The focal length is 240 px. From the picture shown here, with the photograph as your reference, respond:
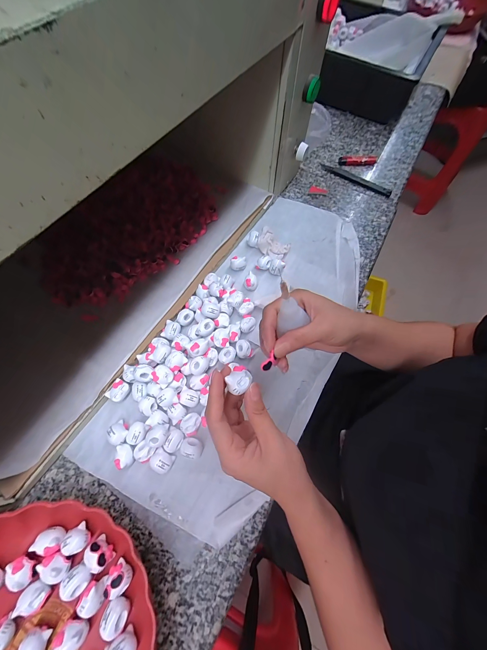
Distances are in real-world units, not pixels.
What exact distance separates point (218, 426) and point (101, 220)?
0.390 m

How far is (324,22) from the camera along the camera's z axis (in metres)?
0.298

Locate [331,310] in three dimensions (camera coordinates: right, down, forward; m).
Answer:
(0.086, -0.015, 0.232)

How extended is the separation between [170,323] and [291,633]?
0.756 metres

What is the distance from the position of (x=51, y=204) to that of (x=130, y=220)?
0.285 meters

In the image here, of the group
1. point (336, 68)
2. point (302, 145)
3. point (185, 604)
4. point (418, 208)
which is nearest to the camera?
point (185, 604)

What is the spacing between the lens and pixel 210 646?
226 millimetres

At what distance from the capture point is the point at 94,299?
345 mm

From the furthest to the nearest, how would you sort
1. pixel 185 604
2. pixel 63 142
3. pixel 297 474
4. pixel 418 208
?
pixel 418 208
pixel 185 604
pixel 297 474
pixel 63 142

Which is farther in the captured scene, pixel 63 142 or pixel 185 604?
pixel 185 604

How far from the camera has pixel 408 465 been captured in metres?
0.217

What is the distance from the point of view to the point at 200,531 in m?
0.256

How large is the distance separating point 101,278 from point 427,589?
465 millimetres

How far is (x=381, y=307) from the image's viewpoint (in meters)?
1.387

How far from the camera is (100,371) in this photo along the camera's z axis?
0.999 feet

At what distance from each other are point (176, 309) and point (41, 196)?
0.220 meters

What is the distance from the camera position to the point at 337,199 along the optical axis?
48.4 centimetres

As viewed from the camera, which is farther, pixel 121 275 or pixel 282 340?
pixel 121 275

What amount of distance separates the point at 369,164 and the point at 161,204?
0.484m

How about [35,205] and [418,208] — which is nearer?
[35,205]

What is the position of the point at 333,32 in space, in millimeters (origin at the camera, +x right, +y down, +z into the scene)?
(312, -1007, 820)

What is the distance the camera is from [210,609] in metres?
0.237

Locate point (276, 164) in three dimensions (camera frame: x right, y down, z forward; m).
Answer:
(0.053, -0.263, 0.389)
